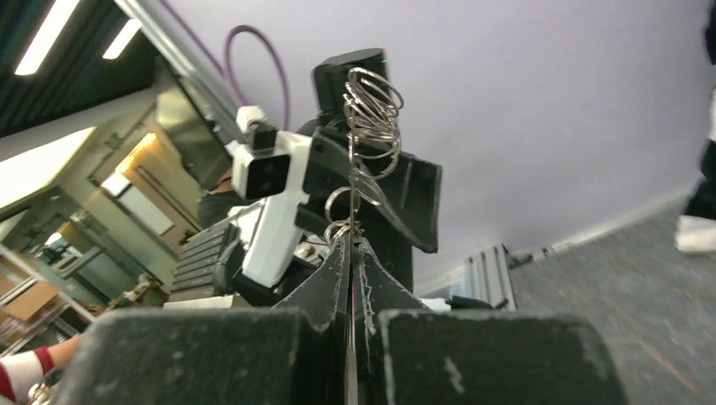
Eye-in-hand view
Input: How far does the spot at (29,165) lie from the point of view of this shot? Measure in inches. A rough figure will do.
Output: It's roughly 150 in from the lens.
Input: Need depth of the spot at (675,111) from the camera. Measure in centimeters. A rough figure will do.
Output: I'd say 59 cm.
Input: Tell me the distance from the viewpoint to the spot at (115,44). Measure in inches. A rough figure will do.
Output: The depth is 138 in.
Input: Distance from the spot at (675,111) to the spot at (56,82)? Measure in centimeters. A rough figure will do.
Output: It's about 438 cm.
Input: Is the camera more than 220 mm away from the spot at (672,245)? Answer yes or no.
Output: Yes
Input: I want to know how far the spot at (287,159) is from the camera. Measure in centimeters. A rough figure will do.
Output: Looks like 29 cm.
